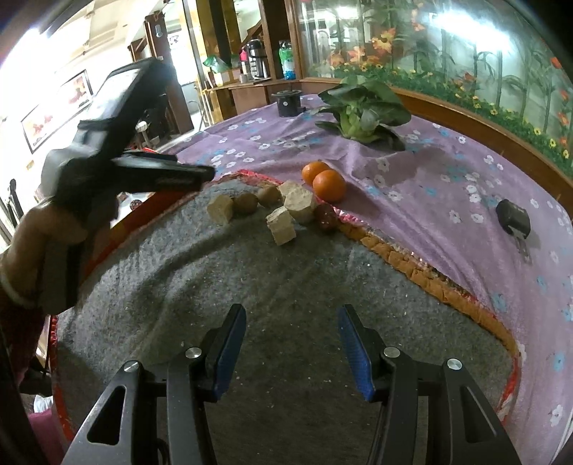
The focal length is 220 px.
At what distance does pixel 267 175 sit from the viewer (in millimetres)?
274

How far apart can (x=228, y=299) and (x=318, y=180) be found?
0.471 ft

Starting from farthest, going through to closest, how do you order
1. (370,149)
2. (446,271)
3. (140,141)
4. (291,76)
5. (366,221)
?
(140,141)
(291,76)
(370,149)
(366,221)
(446,271)

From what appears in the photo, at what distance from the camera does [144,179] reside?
12.0cm

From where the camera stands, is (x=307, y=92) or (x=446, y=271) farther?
(x=307, y=92)

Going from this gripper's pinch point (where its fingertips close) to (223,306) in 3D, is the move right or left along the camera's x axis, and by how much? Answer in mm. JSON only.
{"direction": "left", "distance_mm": 52}

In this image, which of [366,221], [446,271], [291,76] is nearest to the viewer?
[446,271]

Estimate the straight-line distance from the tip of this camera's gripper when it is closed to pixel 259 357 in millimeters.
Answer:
40

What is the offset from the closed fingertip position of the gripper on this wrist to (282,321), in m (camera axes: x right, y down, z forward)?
(-0.006, 0.011, 0.022)

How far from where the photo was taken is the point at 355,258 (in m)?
0.173

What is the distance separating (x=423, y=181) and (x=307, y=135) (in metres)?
0.218

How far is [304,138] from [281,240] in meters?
0.256

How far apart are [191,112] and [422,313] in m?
4.648

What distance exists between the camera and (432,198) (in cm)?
22.0

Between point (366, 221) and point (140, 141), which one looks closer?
point (366, 221)

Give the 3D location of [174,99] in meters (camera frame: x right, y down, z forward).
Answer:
(-1.832, -2.474, 2.538)

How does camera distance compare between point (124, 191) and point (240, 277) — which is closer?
point (124, 191)

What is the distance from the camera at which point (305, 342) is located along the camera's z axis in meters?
0.140

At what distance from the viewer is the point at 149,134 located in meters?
2.655

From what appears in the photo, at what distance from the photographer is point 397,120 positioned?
260 millimetres

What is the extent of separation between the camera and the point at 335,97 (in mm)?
283

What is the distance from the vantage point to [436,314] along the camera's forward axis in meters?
0.132

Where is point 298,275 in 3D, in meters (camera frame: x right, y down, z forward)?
(0.008, 0.017, 0.173)

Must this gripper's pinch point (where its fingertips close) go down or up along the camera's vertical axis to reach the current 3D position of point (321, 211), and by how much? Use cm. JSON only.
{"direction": "up", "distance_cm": 7.3}

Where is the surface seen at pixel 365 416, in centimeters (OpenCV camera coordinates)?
(4.7, 10.0, 10.2)

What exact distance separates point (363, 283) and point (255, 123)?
46.1cm

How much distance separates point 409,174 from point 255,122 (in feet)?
1.243
